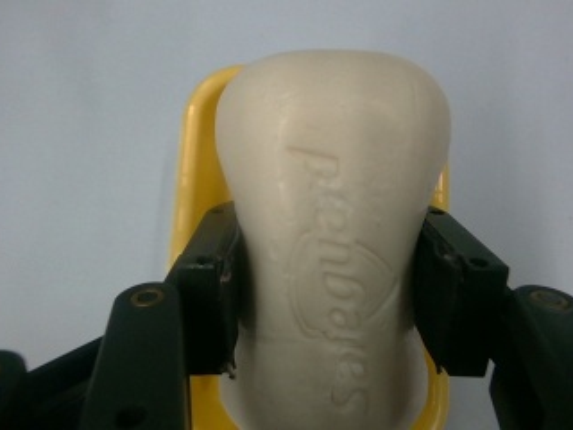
deeper object, pixel 205,330 vs pixel 106,88 ... pixel 106,88
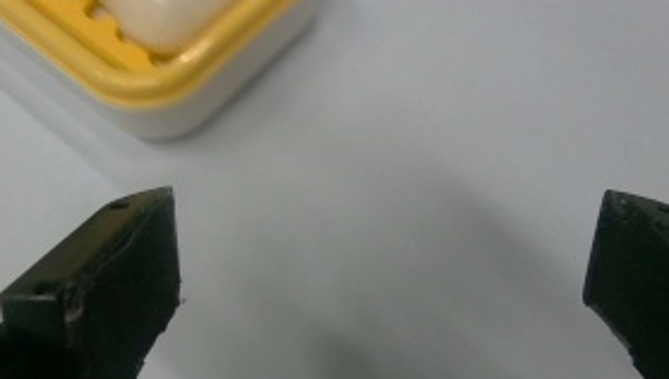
deeper object, pixel 70,243 vs pixel 377,346 ... pixel 377,346
